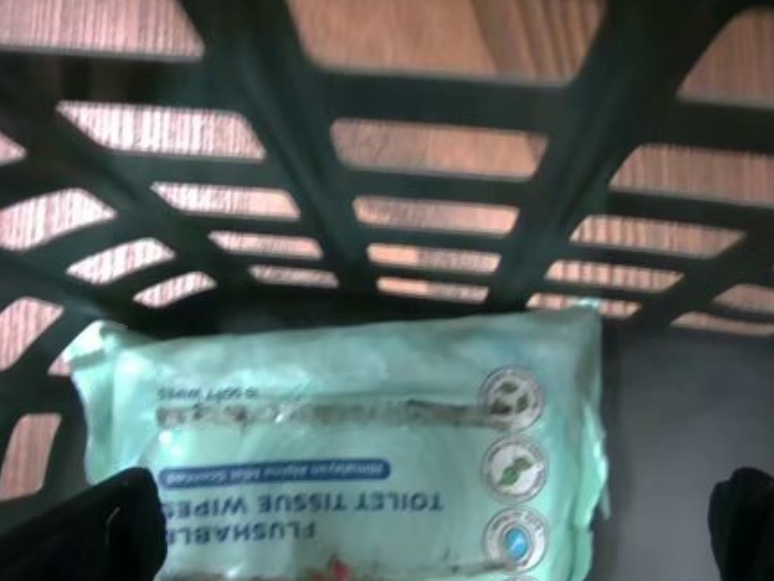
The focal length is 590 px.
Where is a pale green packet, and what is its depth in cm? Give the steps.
Pixel: (375, 454)
Endpoints: (91, 478), (605, 460)
Apparent size = sqrt((605 - 91)^2 + (478 - 460)^2) = 514 px
True size ≈ 11.6 cm
Depth = focal length * true size / apparent size = 590 * 11.6 / 514 = 13.3 cm
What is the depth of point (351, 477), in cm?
12.5
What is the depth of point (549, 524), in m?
0.130
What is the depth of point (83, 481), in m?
0.143
